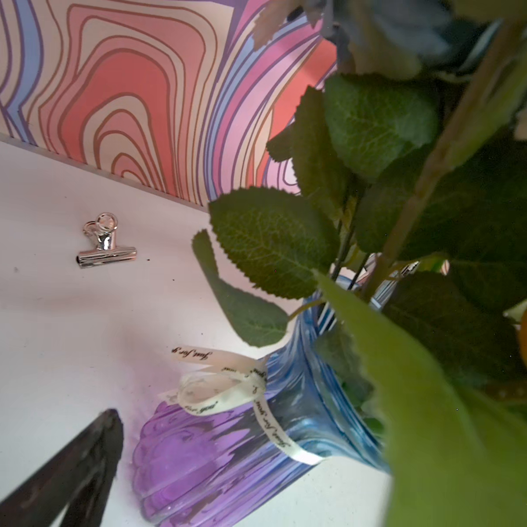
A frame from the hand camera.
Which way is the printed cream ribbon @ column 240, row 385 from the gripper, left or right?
Left
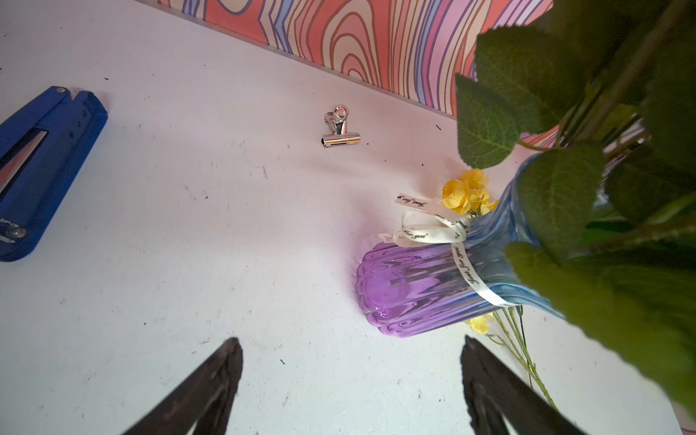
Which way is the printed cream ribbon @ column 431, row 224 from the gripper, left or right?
Right
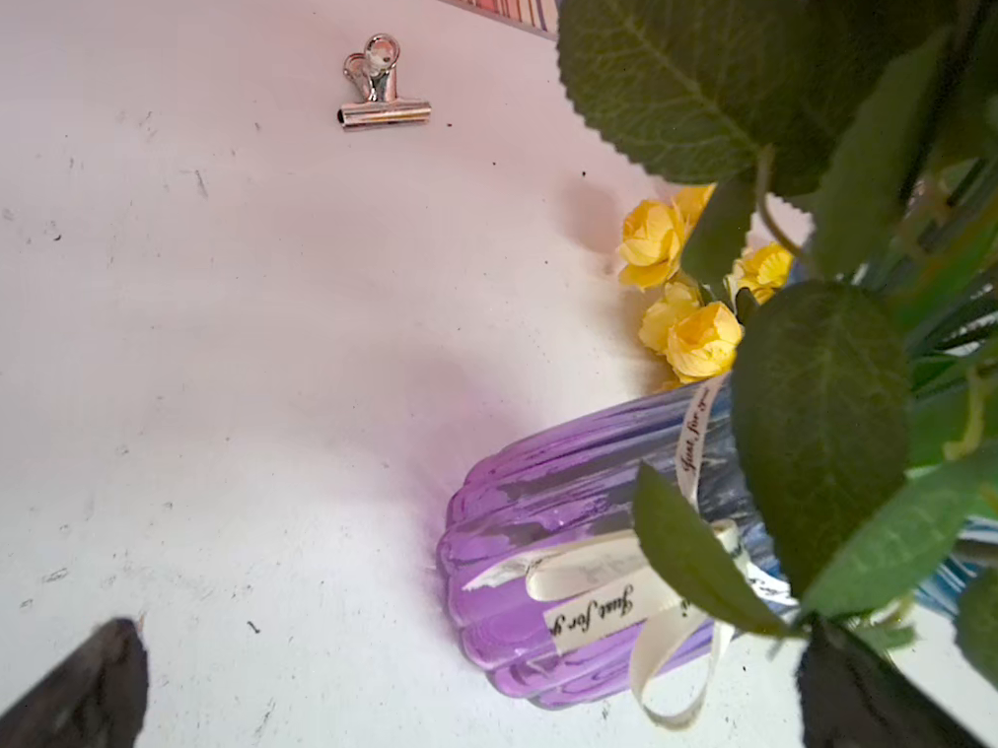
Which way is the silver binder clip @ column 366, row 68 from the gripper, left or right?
Left
